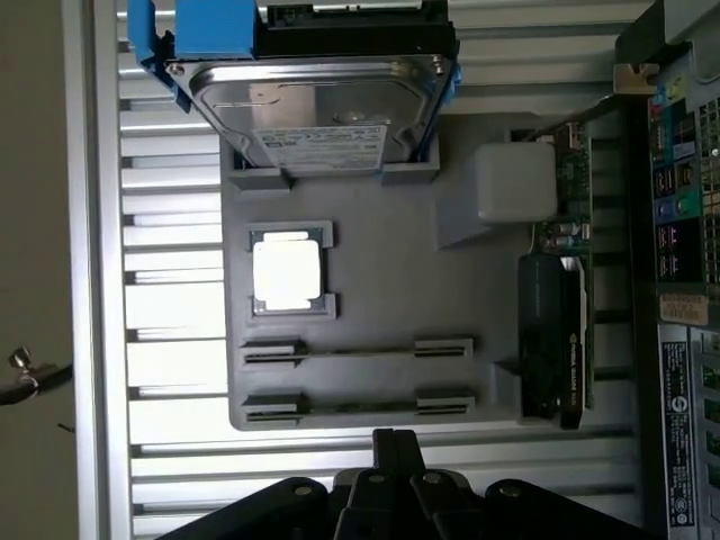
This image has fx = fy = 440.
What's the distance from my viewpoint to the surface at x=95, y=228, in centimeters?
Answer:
30.8
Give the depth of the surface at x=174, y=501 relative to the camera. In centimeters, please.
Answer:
30.3
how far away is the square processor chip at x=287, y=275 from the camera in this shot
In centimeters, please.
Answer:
28.2
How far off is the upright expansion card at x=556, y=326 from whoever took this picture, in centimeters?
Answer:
22.7
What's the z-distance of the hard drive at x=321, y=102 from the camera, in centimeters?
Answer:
17.4
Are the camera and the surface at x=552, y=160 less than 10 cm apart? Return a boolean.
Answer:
False
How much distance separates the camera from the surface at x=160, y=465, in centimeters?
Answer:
30.3
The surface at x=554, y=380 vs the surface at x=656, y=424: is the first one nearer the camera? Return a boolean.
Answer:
True
